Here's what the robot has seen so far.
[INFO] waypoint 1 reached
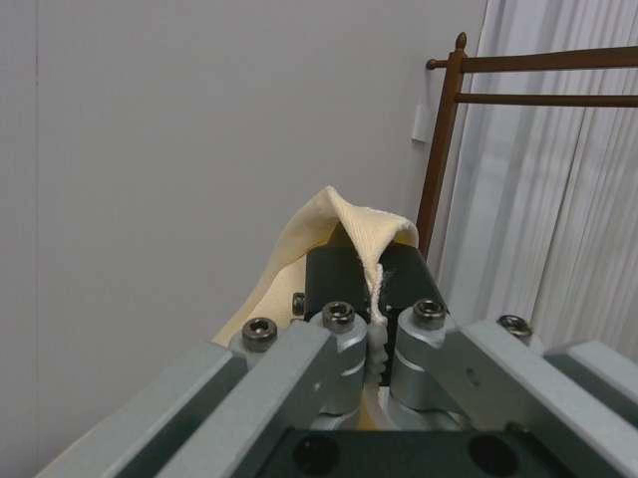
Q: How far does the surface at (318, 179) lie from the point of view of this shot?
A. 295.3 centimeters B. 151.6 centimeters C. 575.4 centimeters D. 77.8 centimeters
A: D
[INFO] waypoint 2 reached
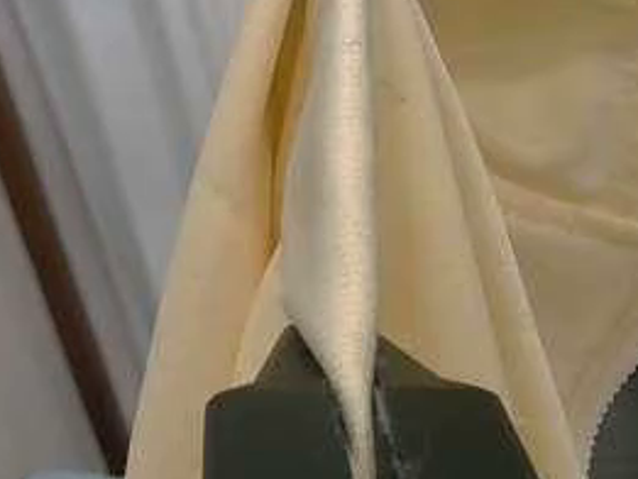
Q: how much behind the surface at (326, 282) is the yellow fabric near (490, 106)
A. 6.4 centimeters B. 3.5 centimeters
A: A
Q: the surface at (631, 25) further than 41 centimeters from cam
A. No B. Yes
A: A
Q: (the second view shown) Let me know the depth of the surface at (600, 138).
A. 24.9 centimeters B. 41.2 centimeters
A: A
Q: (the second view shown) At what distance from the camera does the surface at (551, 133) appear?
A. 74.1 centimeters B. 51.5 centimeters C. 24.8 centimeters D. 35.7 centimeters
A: C
